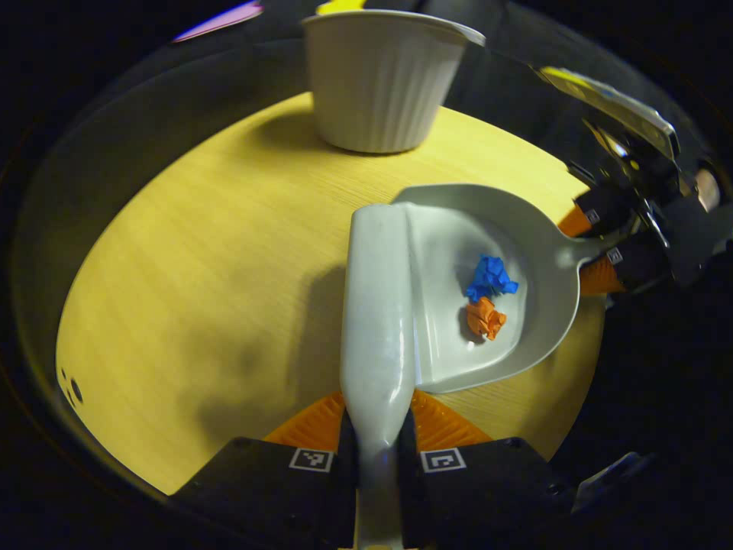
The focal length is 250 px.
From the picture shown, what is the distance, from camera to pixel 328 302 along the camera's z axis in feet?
0.630

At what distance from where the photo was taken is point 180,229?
20.9cm

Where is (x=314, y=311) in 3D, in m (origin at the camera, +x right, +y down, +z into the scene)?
(-0.041, 0.033, 0.189)

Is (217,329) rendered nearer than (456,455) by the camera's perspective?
No

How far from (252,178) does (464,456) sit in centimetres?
32.2

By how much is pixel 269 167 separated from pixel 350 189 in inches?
4.35

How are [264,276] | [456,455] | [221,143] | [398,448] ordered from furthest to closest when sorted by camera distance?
[221,143] → [264,276] → [398,448] → [456,455]

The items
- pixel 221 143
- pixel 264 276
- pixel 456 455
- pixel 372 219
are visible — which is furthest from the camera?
pixel 221 143

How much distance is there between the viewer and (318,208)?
23.1 cm

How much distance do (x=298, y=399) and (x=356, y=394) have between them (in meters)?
0.089

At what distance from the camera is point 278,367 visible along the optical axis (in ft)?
0.550

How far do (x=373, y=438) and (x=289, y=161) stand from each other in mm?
311

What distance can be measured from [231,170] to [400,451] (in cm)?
34.6

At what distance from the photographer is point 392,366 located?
0.345 feet

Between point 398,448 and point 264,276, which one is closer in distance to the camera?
point 398,448

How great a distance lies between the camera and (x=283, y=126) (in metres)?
0.295

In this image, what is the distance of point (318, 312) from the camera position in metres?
0.188

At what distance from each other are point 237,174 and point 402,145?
0.203 metres

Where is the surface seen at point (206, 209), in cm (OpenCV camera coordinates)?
(-17.9, -8.3, 22.2)

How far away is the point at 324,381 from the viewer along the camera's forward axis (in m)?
0.166

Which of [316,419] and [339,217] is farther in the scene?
[339,217]

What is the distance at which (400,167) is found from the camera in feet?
0.842

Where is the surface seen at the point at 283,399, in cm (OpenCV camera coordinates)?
(-6.5, 10.8, 15.8)
